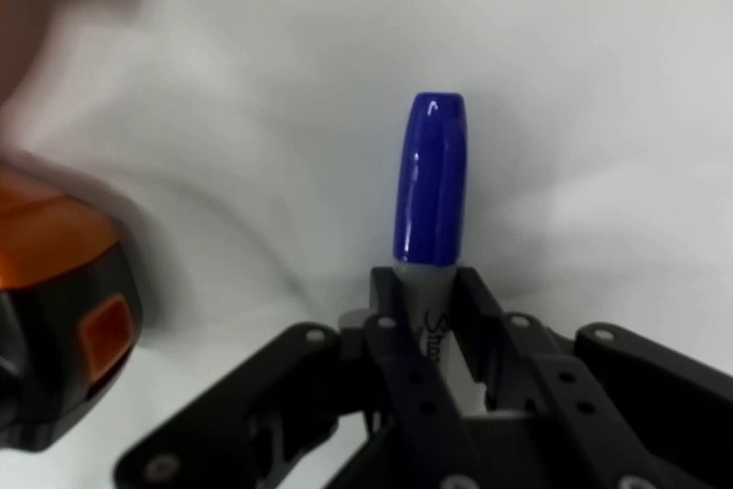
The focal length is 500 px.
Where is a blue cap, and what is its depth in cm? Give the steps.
Location: (428, 221)
Endpoints: (425, 263), (440, 93)
Span in pixels = √((440 - 425)² + (263 - 93)²) = 171 px
Physical span ≈ 4.9 cm
Depth = focal length · physical span / span in pixels = 500 · 4.9 / 171 = 14.3 cm
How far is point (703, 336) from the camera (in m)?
0.171
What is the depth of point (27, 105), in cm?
15.9
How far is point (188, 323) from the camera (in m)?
0.182
